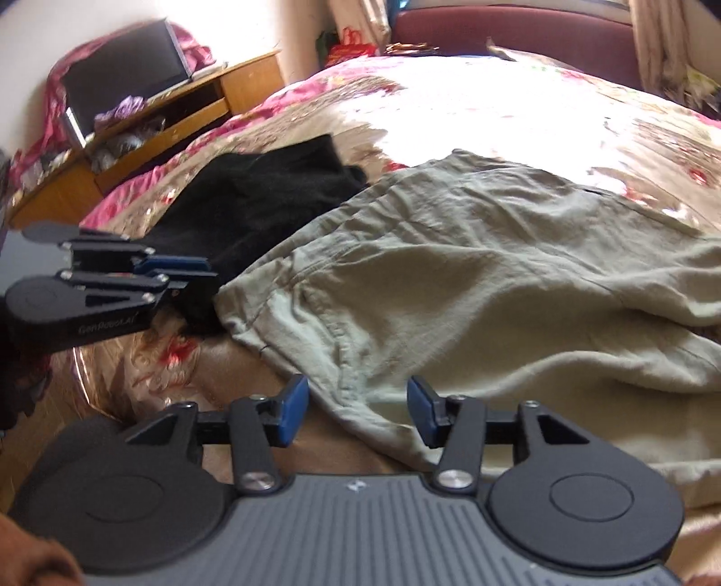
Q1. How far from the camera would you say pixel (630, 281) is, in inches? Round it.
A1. ~7 in

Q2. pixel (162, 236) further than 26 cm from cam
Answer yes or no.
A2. Yes

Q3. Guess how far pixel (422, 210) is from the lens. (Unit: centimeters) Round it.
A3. ~28 cm

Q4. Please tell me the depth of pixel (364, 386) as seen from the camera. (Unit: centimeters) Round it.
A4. ~19 cm

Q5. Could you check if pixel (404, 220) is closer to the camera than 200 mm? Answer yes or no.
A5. No

